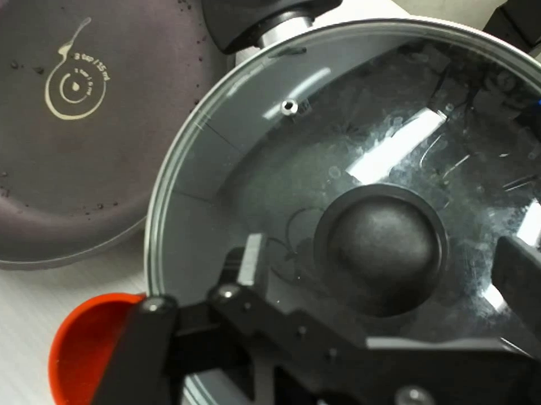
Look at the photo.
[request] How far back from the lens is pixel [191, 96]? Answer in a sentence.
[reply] It's roughly 35.1cm from the lens.
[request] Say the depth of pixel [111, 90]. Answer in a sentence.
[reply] Pixel [111, 90] sits about 36.7cm away.
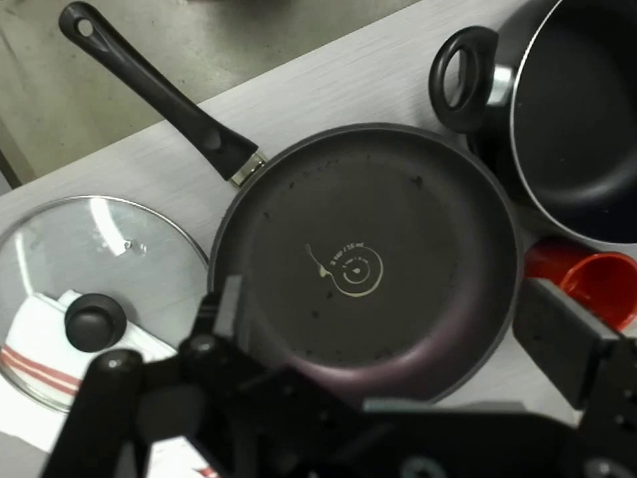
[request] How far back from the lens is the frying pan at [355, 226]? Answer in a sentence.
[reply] It's roughly 51.3cm from the lens.
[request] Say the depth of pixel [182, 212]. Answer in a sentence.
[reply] Pixel [182, 212] sits about 49.2cm away.
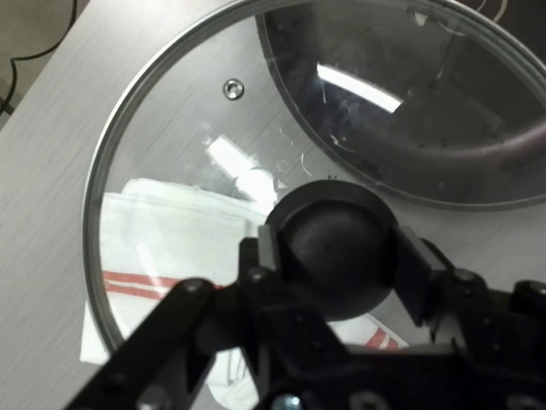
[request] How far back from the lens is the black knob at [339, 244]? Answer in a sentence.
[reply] It's roughly 16.2cm from the lens.
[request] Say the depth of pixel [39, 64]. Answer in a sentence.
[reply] Pixel [39, 64] sits about 119.1cm away.
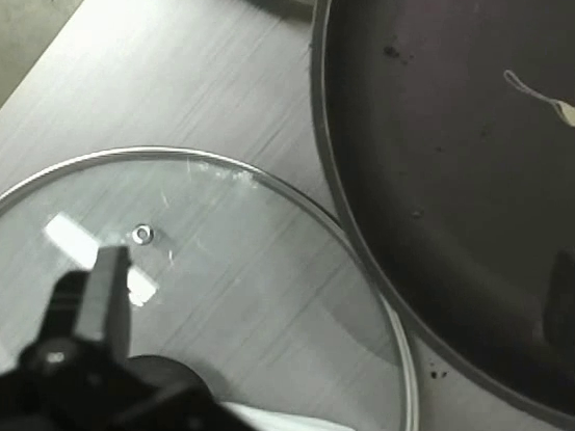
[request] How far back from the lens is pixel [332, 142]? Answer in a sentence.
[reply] It's roughly 31.2cm from the lens.
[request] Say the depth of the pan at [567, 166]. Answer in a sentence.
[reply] The pan at [567, 166] sits about 37.2cm away.
